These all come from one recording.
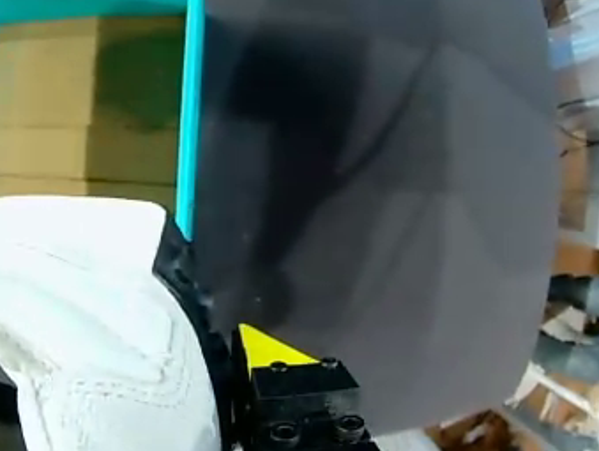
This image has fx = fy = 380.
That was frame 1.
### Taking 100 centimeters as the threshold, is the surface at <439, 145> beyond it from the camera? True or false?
false

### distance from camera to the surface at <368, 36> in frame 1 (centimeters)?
45.5 centimeters

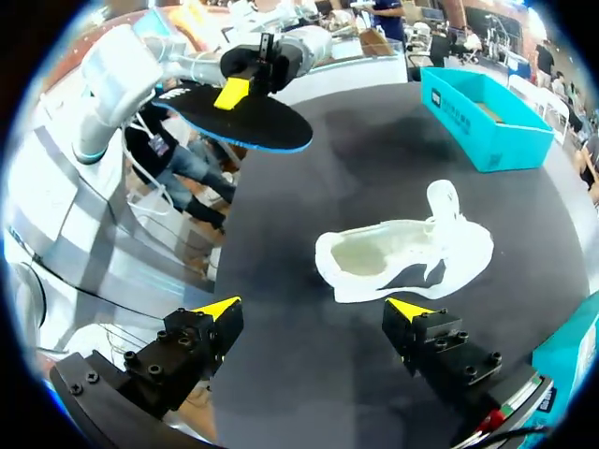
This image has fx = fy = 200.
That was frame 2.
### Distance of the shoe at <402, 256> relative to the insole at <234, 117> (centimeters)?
23.2 centimeters

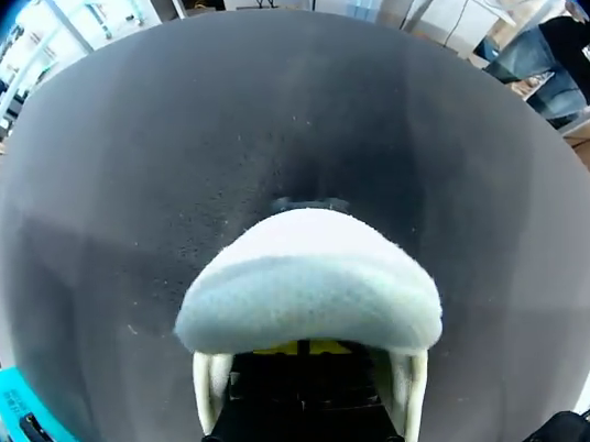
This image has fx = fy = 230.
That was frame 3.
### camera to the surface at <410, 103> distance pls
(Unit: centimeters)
16.7 centimeters

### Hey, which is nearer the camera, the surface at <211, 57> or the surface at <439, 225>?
the surface at <439, 225>

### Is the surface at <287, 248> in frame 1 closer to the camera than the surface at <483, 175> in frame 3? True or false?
false

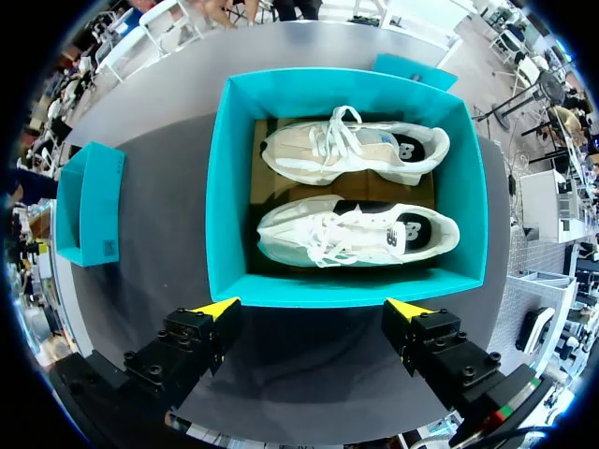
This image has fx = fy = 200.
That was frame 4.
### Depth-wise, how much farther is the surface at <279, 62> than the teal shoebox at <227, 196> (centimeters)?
13.5 centimeters

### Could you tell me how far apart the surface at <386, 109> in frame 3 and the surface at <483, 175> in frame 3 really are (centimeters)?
10.6 centimeters

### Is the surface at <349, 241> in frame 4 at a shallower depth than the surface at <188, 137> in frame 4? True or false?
true

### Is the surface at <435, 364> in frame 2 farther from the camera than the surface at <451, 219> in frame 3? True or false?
false

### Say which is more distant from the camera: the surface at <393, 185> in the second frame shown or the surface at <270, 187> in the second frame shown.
the surface at <270, 187> in the second frame shown

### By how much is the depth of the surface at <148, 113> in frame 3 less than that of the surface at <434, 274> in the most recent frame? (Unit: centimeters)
10.6 centimeters

